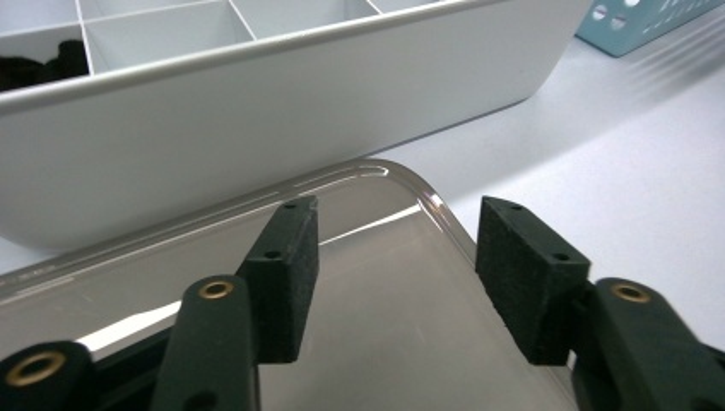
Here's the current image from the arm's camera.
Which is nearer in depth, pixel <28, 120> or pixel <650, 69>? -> pixel <28, 120>
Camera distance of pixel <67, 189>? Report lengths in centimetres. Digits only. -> 12.2
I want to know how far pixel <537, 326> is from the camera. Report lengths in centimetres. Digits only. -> 7.4
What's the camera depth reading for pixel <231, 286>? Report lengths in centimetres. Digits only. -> 6.9
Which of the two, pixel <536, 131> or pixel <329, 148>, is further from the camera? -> pixel <536, 131>
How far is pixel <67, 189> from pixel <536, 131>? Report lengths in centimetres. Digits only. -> 22.6
